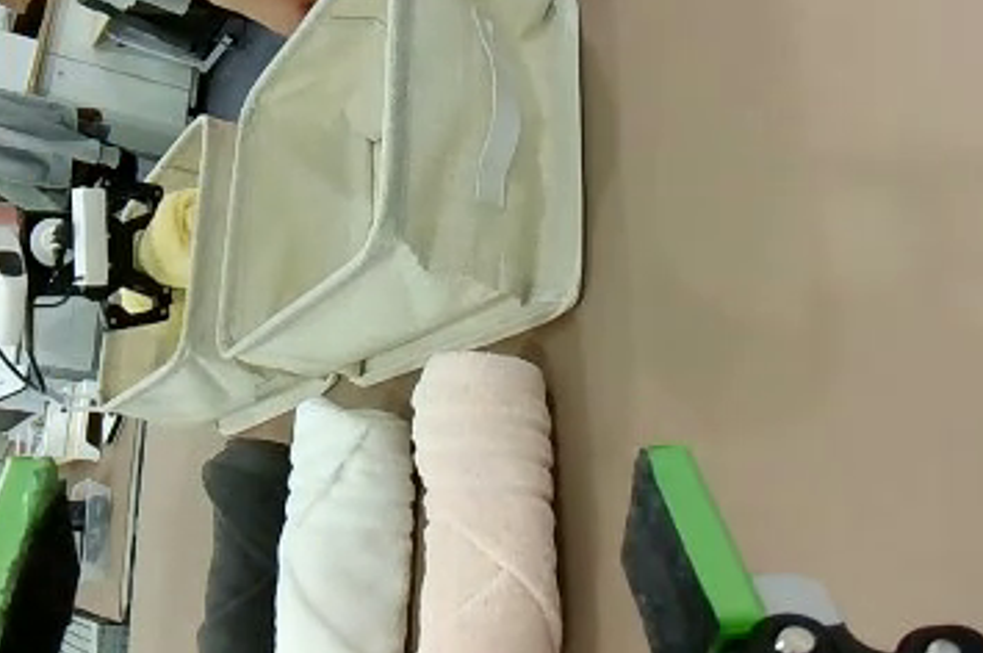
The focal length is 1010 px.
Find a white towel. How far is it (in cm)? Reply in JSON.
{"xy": [350, 507], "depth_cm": 62.9}
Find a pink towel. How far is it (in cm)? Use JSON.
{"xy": [491, 604], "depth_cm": 47.7}
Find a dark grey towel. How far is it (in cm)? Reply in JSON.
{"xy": [245, 474], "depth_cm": 77.8}
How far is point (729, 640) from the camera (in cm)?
10.0
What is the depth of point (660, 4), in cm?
54.3
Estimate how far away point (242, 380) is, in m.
0.79
